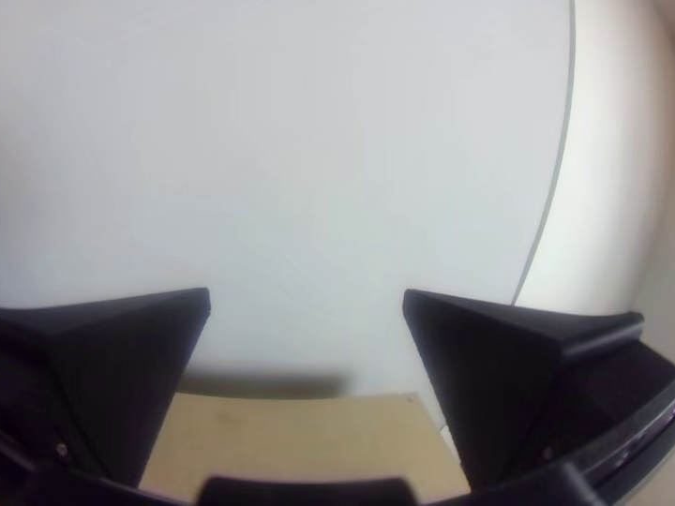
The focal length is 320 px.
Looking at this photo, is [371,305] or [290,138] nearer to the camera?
[290,138]

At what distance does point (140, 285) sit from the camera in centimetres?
44.1

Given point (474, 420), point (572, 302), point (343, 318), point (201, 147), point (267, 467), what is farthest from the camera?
point (572, 302)

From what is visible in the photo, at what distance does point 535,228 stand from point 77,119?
34.26 inches

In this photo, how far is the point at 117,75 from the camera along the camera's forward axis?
1.028 feet

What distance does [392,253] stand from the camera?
534 millimetres

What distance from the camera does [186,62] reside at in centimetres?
33.6

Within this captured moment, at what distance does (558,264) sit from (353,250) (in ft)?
1.884

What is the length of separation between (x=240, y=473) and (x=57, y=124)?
544 mm

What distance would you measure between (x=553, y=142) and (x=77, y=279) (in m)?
0.945

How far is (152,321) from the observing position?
2.77 inches

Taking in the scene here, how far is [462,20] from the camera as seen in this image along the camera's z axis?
1.318 feet

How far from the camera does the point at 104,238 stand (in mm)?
397

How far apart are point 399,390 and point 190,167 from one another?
633 mm

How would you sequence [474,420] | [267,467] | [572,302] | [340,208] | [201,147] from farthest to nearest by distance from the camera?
[572,302], [340,208], [201,147], [267,467], [474,420]

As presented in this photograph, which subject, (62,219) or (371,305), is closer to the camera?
(62,219)

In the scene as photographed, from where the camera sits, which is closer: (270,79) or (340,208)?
(270,79)

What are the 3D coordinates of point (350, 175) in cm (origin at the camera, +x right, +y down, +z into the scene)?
(1.9, -11.2, 46.2)

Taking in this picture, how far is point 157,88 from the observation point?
1.114 ft

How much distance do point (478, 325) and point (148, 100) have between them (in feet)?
1.479

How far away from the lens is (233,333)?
1.703ft

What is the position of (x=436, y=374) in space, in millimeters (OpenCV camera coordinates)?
(30, 37, 91)

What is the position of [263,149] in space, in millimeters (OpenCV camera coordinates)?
(-99, -140, 414)
